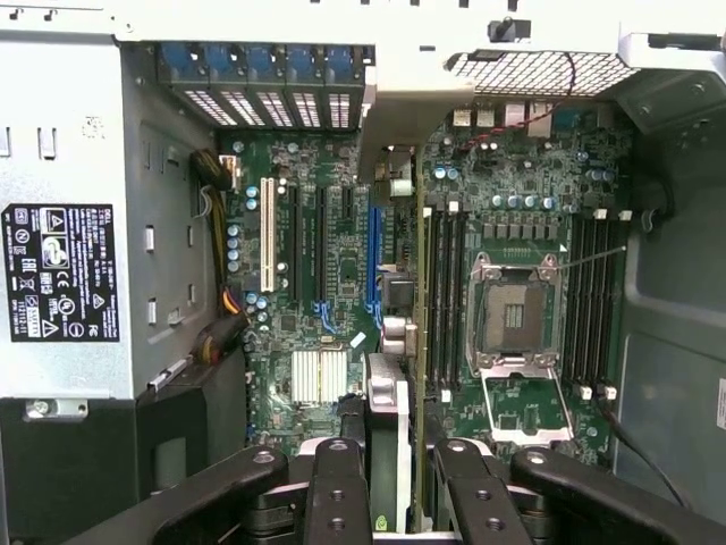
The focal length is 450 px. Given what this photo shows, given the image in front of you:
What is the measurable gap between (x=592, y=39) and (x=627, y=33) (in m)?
0.029

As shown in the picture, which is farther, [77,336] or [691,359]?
[691,359]

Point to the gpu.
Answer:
[391, 455]

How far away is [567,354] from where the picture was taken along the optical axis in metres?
0.367

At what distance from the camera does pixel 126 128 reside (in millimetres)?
204

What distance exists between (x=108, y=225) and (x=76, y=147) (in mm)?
37

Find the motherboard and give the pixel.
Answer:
(330, 329)

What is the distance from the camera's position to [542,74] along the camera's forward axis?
0.269m

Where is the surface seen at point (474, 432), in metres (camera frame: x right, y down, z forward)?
(0.094, 0.128, 0.372)

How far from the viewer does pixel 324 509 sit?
0.080 m

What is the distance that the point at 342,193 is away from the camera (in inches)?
13.65

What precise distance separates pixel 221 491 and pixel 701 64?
0.277 meters

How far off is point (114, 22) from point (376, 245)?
0.217 meters

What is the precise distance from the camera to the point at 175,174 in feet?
0.868

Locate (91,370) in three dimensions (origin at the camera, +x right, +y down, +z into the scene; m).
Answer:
(-0.129, 0.044, 0.210)

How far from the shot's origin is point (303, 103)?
0.273 metres

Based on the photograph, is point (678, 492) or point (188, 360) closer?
point (188, 360)

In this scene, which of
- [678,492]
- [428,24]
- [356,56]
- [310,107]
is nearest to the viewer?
[428,24]

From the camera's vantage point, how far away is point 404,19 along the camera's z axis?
0.194m
